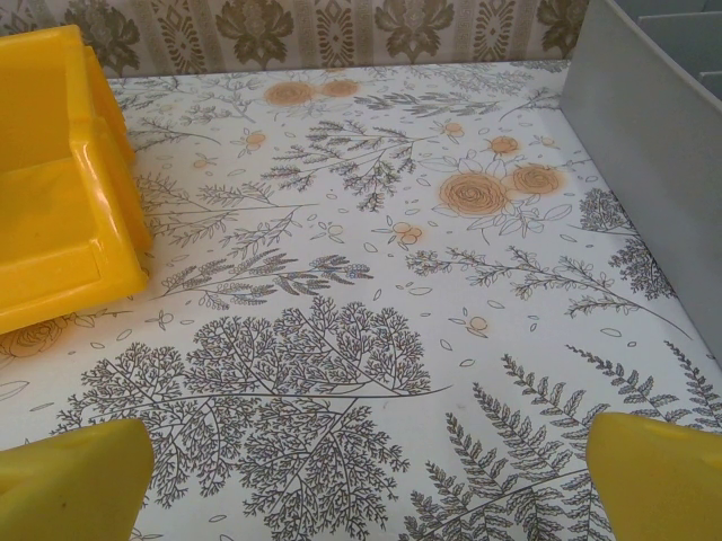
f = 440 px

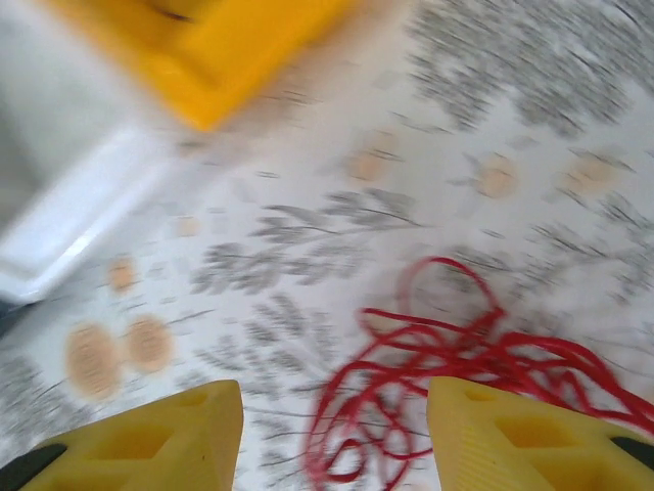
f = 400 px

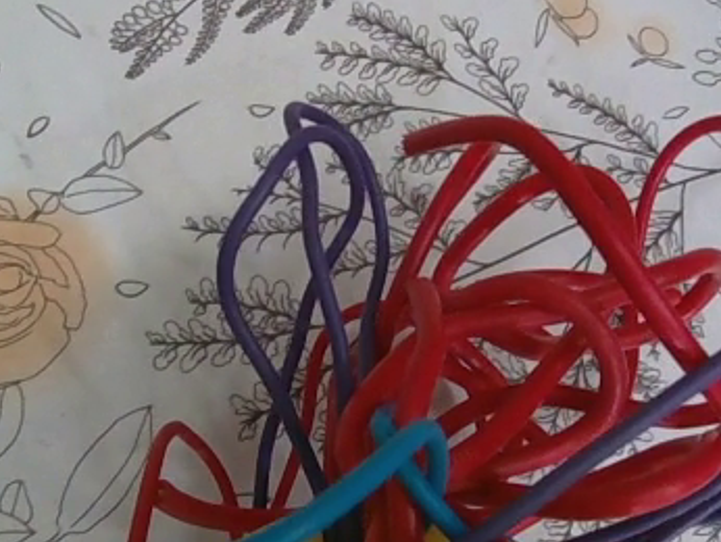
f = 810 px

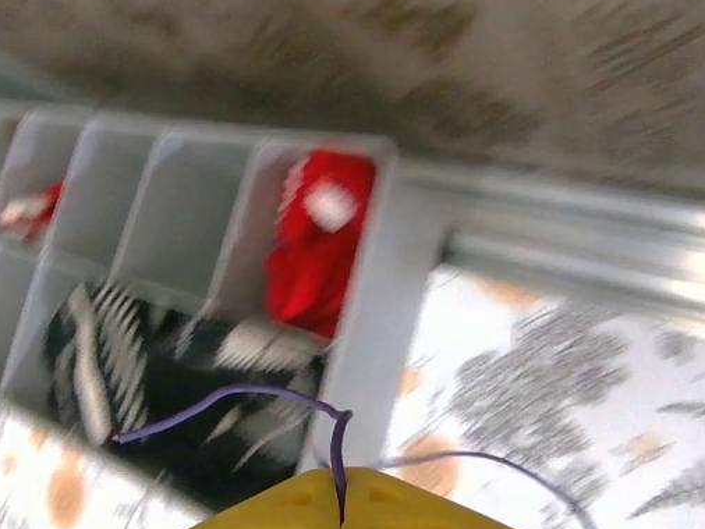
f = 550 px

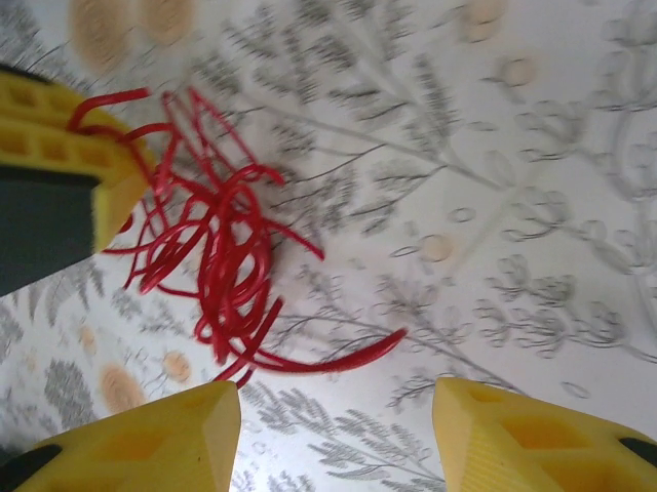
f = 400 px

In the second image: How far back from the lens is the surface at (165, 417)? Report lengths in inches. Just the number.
3
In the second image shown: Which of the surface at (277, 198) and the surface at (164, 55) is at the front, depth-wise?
surface at (164, 55)
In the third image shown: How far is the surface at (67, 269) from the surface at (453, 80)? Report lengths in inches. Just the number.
3
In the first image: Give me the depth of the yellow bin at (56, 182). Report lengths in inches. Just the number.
11
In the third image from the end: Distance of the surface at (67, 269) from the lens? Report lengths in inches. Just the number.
5
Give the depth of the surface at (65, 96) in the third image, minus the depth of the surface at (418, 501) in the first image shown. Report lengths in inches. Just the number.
-1
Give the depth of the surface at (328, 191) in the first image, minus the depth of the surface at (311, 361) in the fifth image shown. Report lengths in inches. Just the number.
4
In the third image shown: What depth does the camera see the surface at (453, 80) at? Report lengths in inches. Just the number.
6
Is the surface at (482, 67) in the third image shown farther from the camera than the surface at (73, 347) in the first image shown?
No.
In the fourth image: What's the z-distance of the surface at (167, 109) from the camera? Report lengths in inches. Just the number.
16
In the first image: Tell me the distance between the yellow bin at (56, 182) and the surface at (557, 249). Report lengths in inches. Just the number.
12
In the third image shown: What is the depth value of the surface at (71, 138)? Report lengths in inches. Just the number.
5
